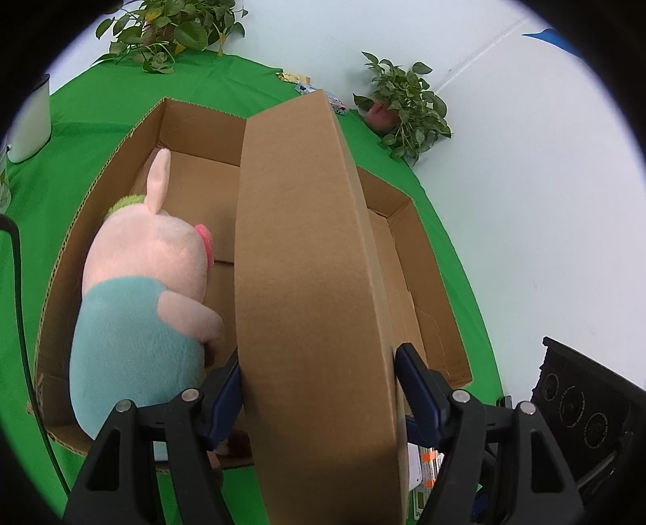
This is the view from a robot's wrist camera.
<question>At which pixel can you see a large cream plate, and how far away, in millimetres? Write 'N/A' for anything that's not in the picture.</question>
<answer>N/A</answer>
<question>At which pixel can you see the flat closed brown cardboard box, and how far away, in millimetres? Write 'N/A' for anything that's not in the picture.</question>
<answer>(x=307, y=282), 106mm</answer>
<question>Estimate the distance from the camera to the surface at (x=237, y=81).</question>
<answer>Estimated at 510mm.</answer>
<question>Estimate depth: the surface at (x=461, y=259).</question>
<answer>The depth is 696mm.</answer>
